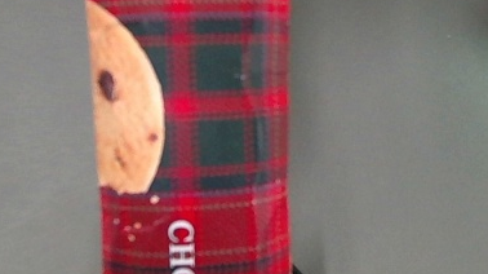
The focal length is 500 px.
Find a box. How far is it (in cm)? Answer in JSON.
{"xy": [193, 96], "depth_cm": 8.7}
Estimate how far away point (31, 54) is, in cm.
34.9
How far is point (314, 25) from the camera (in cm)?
38.7
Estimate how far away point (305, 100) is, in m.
0.39
